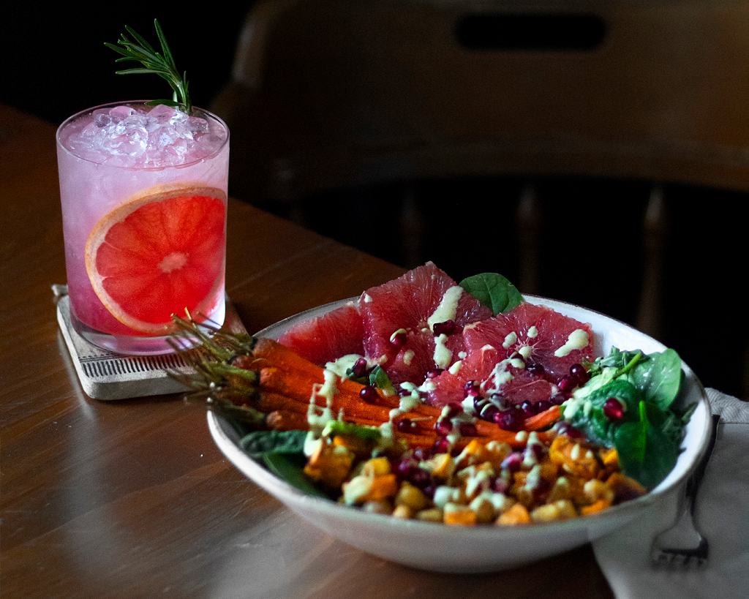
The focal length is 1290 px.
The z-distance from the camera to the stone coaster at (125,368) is 65.0 cm.
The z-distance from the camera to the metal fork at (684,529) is 55.6 cm.
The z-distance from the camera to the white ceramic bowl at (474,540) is 48.9 cm.
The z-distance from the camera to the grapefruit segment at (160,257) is 64.6 cm.
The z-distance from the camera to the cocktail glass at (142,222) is 63.3 cm.
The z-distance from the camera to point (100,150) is 63.2 cm.
